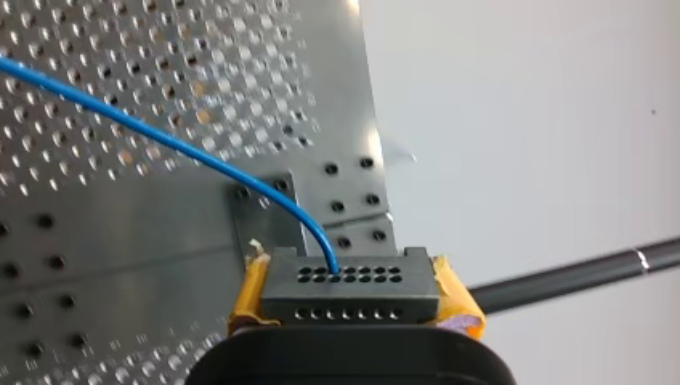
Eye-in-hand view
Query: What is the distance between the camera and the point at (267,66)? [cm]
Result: 36.4 cm
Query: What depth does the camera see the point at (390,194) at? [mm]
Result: 435 mm
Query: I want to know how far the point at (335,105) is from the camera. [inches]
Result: 14.9 in
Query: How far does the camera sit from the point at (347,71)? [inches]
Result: 14.8 in
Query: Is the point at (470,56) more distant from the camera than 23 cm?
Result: yes
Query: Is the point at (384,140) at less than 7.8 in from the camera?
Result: no
